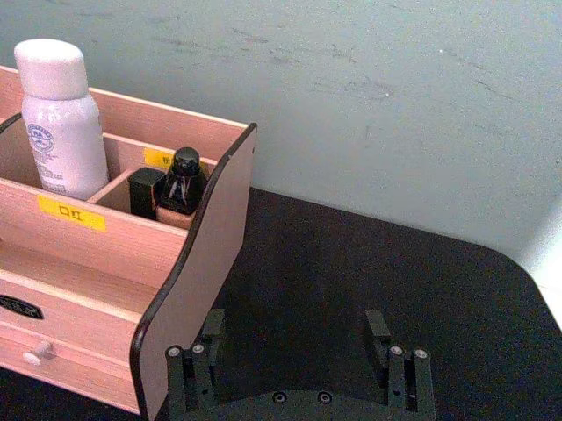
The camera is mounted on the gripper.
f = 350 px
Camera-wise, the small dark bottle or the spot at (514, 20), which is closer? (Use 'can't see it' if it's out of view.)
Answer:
The small dark bottle
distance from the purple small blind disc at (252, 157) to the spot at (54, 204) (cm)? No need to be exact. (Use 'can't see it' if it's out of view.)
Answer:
can't see it
